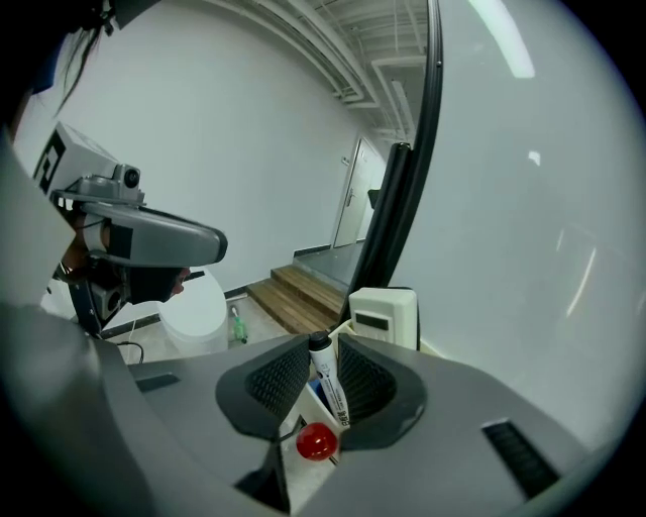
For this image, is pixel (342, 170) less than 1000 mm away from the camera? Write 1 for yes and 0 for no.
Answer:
0
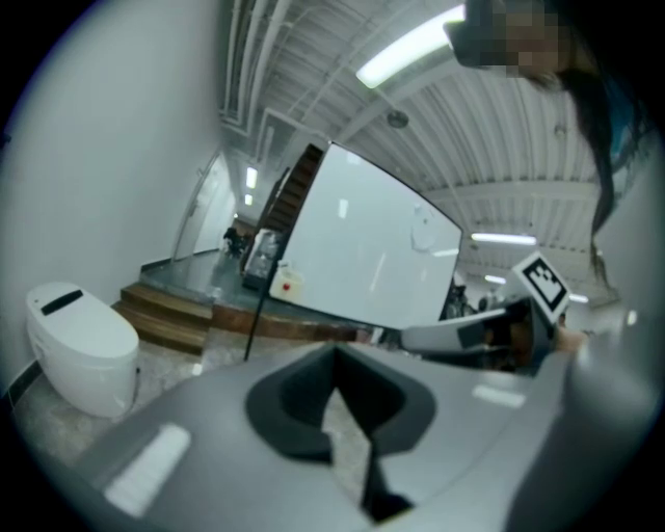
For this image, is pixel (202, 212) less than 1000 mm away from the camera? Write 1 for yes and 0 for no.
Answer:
0
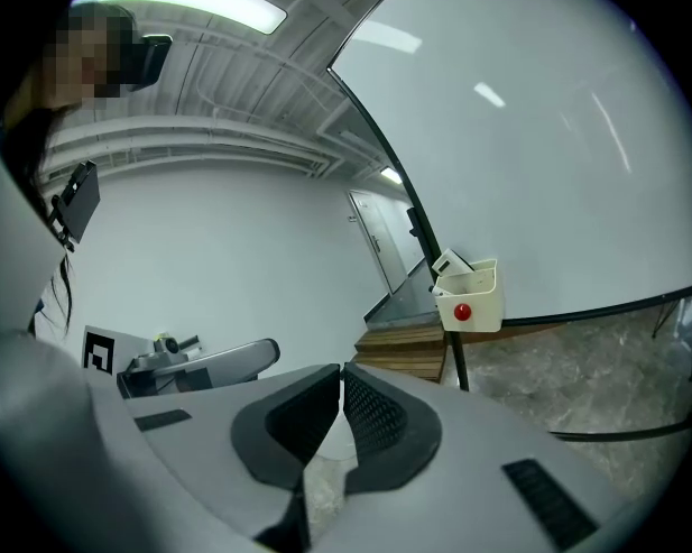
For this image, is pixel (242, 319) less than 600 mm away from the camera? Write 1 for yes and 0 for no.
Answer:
0
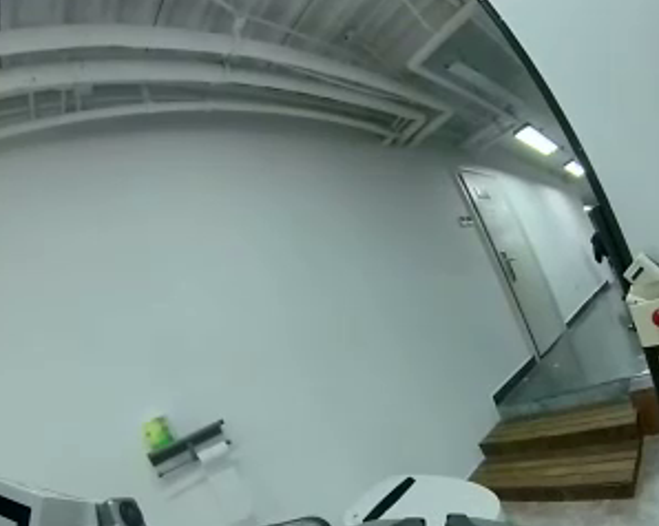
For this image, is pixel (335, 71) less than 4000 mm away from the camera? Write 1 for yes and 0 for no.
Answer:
1
